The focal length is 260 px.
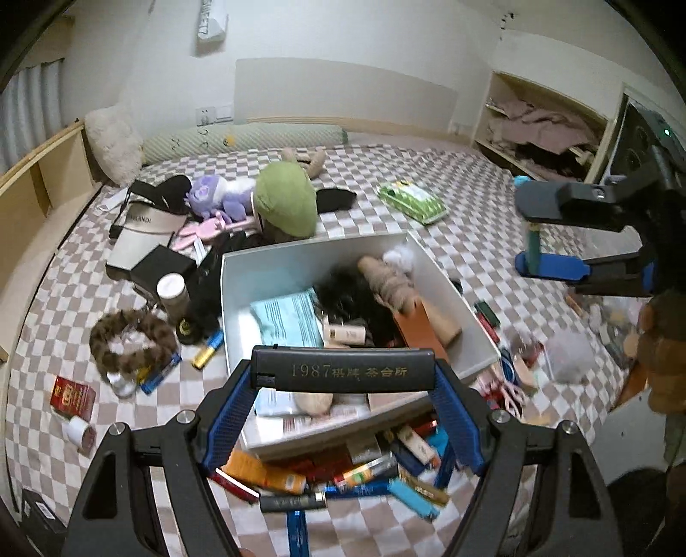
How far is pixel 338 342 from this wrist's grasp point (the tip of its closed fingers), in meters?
0.21

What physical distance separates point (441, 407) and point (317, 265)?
351 millimetres

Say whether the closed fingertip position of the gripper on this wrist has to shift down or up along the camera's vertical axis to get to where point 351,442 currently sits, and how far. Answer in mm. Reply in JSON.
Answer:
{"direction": "down", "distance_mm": 152}

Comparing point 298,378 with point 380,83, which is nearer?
point 298,378

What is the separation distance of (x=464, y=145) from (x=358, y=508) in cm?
181.3

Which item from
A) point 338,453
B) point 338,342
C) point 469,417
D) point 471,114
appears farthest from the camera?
point 471,114

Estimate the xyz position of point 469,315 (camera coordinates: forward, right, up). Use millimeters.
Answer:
(327, 175, -30)

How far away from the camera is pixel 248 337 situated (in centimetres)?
39.2

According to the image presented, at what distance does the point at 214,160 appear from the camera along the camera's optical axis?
82.2 centimetres

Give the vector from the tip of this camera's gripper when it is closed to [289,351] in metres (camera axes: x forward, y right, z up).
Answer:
(-0.024, -0.021, 0.011)

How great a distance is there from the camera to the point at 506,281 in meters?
0.57

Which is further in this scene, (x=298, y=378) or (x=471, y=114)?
(x=471, y=114)

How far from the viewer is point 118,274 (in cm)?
39.9

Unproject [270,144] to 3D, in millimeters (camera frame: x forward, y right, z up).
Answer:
(932, -286, 612)

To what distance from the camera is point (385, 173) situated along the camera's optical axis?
2.870ft

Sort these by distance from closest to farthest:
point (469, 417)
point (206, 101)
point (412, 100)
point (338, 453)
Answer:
point (469, 417), point (338, 453), point (206, 101), point (412, 100)

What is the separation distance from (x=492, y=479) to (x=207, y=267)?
50.1cm

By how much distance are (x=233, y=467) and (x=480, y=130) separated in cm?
191.5

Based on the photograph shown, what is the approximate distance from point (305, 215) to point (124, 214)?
437mm

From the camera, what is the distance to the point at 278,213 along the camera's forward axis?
1.558 feet

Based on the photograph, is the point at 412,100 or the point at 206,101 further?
the point at 412,100

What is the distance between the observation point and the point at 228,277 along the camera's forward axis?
367mm

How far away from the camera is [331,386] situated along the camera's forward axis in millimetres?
104

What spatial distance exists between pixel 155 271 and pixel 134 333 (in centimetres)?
12.2

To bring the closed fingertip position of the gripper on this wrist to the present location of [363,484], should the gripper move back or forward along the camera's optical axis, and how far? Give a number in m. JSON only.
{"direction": "forward", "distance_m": 0.127}

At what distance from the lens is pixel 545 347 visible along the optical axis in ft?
1.43

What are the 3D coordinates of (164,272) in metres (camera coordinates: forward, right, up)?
(0.402, -0.320, 0.038)
